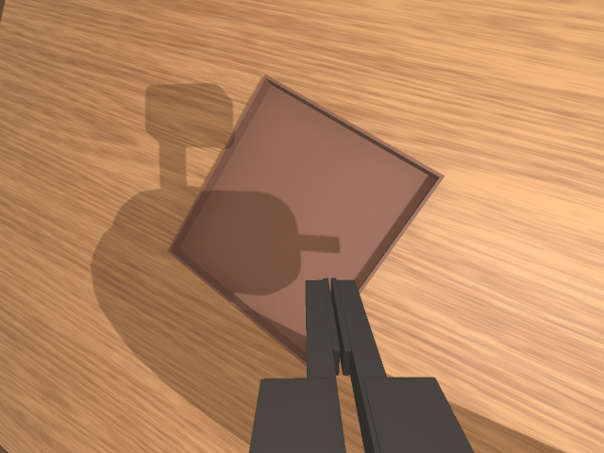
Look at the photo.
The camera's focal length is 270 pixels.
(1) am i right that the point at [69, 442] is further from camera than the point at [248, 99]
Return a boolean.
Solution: true
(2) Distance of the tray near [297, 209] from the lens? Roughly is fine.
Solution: 22 cm
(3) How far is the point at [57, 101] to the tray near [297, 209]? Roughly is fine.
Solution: 29 cm
